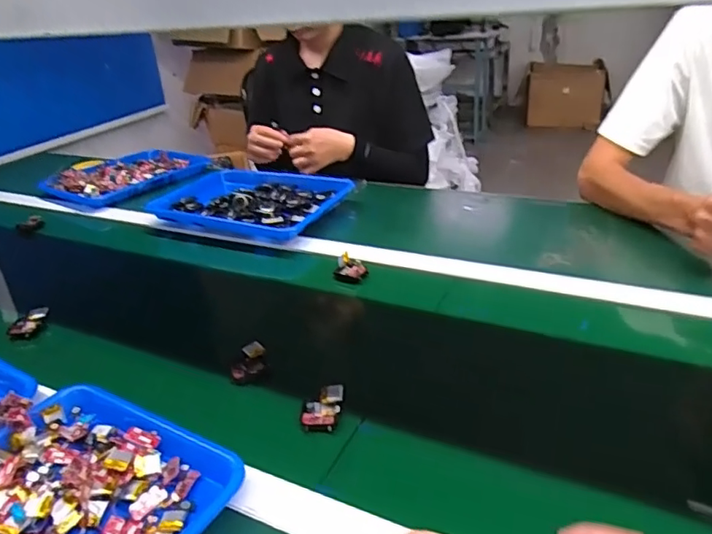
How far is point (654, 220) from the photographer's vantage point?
83.2 centimetres

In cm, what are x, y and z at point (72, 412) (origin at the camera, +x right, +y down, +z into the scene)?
(-28.6, 14.7, 54.2)

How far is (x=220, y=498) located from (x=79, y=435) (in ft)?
0.57

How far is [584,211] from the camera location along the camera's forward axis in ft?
2.98

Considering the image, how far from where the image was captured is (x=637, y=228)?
86.2 cm

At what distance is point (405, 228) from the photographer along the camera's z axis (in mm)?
997

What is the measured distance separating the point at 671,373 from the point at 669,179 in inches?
13.04

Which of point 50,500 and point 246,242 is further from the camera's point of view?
point 246,242

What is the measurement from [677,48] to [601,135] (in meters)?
0.16

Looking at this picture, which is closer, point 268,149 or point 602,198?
point 602,198

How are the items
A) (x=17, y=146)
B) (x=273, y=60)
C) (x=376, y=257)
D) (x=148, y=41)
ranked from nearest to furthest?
(x=376, y=257), (x=273, y=60), (x=17, y=146), (x=148, y=41)

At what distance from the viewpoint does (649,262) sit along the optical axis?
0.80 metres

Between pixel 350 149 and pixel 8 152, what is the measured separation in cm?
118.4

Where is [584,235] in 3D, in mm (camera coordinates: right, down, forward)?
(355, -48, 861)

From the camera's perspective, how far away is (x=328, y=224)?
39.63 inches

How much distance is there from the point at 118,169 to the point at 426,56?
0.93 m

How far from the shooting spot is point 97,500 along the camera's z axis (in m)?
0.44

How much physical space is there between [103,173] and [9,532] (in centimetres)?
88.1

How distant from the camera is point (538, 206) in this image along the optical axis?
931mm

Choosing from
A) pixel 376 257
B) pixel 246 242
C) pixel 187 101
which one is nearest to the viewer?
pixel 376 257

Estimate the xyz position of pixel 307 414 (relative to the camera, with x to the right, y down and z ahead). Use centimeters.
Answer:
(-4.8, 14.4, 53.3)

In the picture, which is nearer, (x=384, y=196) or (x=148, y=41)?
(x=384, y=196)

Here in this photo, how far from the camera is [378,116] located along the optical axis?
1081 mm
